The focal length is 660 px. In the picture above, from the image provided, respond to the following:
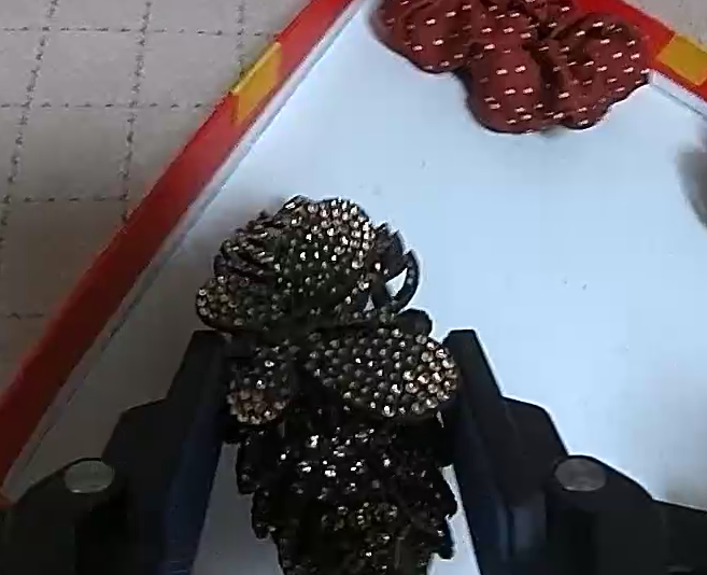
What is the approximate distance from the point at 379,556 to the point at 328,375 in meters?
0.03

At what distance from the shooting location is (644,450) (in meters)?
0.17

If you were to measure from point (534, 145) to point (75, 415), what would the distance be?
0.17 meters

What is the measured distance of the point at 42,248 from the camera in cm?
16.3

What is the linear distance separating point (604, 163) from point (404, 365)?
153 mm

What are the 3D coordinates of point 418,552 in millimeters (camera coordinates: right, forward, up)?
(10, 101, -43)

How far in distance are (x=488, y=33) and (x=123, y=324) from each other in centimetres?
15.3

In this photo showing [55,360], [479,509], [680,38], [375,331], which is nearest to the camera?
[479,509]

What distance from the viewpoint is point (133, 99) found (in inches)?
7.54

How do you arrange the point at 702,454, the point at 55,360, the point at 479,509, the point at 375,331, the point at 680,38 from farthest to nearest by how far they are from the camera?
the point at 680,38, the point at 702,454, the point at 55,360, the point at 375,331, the point at 479,509

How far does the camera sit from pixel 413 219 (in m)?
0.19

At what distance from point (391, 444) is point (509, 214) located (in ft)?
0.38

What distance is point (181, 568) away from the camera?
0.08 metres

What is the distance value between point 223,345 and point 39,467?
0.220 ft

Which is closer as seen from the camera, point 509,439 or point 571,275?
point 509,439

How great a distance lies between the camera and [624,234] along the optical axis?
210mm

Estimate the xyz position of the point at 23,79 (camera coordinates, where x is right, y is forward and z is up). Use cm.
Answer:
(-10.6, 18.5, 6.3)

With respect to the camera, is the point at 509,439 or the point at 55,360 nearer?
the point at 509,439

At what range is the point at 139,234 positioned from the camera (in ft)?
0.53

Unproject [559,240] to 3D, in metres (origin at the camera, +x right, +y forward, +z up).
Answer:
(0.065, 0.202, 0.014)

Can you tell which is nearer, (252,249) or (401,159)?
(252,249)

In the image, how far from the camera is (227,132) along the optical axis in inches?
7.25

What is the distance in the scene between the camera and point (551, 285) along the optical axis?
0.19m
